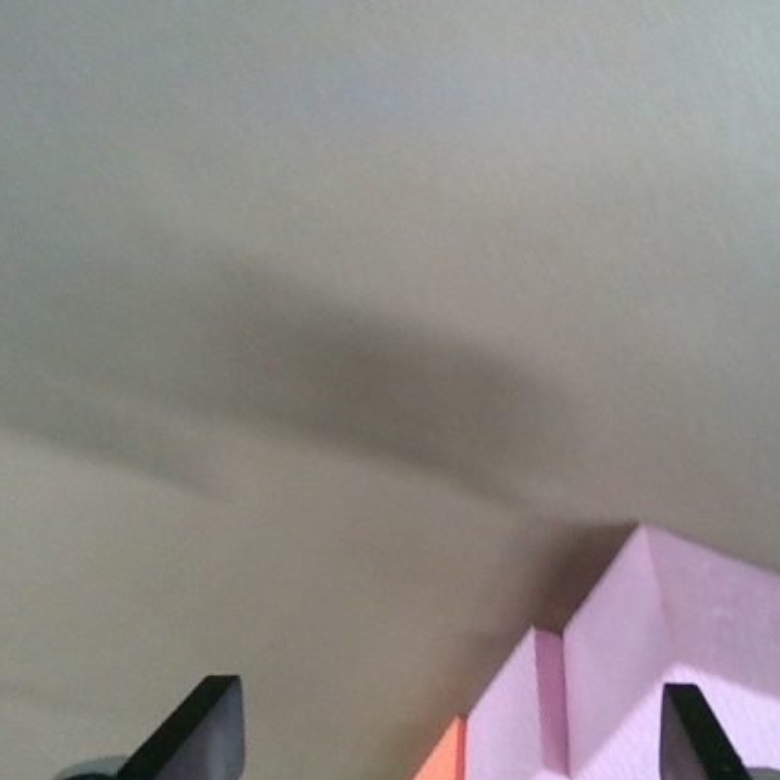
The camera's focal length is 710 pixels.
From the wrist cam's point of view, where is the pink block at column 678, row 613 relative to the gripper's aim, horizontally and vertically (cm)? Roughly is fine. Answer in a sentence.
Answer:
Jog 6cm right and 1cm up.
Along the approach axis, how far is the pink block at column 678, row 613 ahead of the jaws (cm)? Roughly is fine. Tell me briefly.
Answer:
4cm in the pointing direction.
